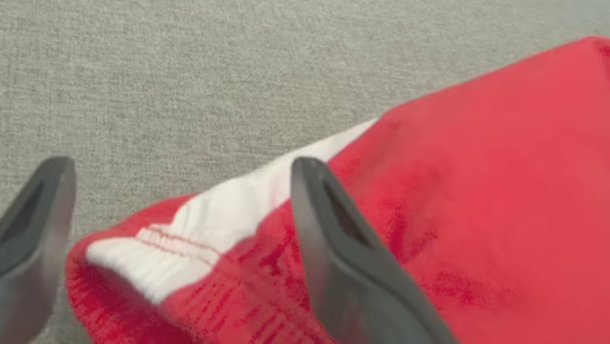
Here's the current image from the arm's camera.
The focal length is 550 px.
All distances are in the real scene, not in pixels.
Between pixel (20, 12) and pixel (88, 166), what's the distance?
7.3 centimeters
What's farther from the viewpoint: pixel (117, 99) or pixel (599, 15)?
pixel (599, 15)
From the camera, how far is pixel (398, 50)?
27.4 centimeters
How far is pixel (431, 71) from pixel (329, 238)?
20.0 centimeters
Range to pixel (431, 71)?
27.4 centimeters
